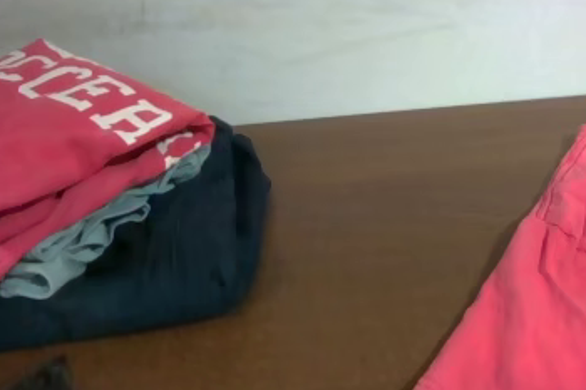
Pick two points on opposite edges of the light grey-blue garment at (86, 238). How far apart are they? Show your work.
True size ≈ 18.2 cm
Opposite edges: (5, 297), (208, 153)
Size in pixels = √((208 - 5)² + (297 - 153)²) = 249 px
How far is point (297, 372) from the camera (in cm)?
31.1
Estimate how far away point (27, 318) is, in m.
0.318
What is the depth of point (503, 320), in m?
0.333
